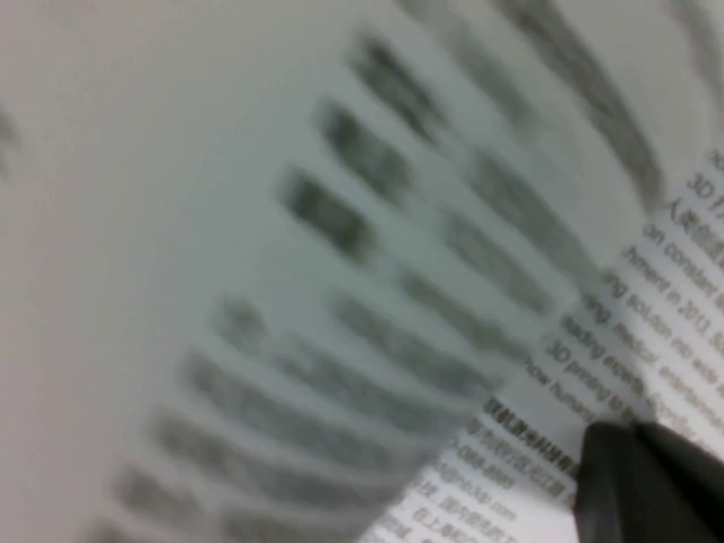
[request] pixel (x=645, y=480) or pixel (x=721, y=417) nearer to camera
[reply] pixel (x=645, y=480)
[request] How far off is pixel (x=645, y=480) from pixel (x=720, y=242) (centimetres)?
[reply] 4.5 centimeters
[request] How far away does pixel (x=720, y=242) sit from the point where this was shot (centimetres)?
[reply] 11.3 centimeters
